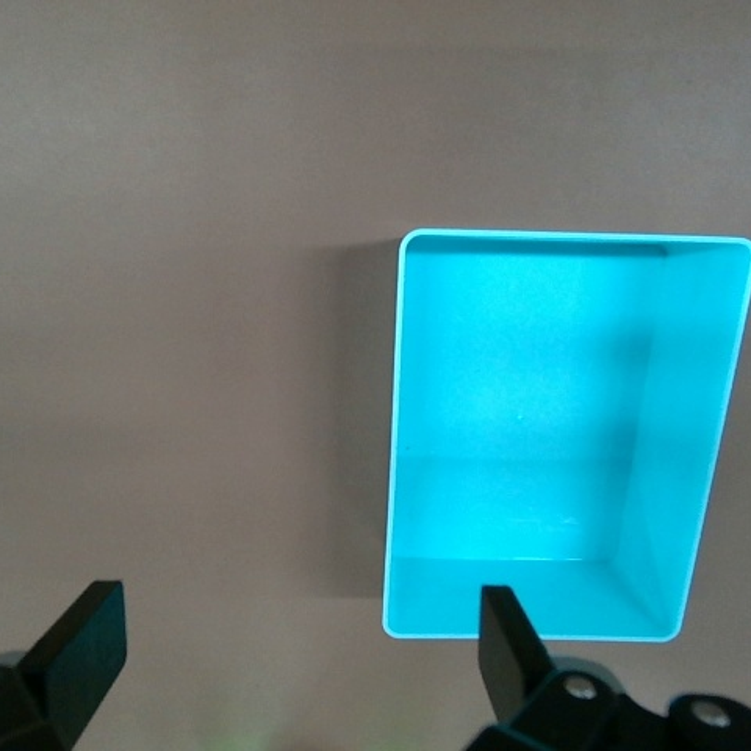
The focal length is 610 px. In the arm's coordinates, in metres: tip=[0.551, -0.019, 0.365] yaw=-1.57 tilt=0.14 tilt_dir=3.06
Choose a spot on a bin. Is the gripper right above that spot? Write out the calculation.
Bin: at (671, 454)
Where the gripper would land: (335, 340)
Offset right in the image ≈ 0.270 m
Offset up in the image ≈ -0.083 m
Image right, in the arm's axes = (cos(yaw), sin(yaw)) = (cos(-1.57), sin(-1.57)) = (0.001, -1.000)
Image up, in the arm's axes = (-sin(yaw), cos(yaw)) = (1.000, 0.001)
Move = offset right × image right + offset up × image up = 0.270 × (0.001, -1.000) + (-0.083) × (1.000, 0.001) = (-0.083, -0.270) m
Target = tip + move = (0.551, -0.019) + (-0.083, -0.270) = (0.468, -0.289) m
Length of the move = √((-0.083)² + (-0.270)²) = 0.282 m
Lined up (within 0.02 m)? 0.282 ≥ 0.02, so no
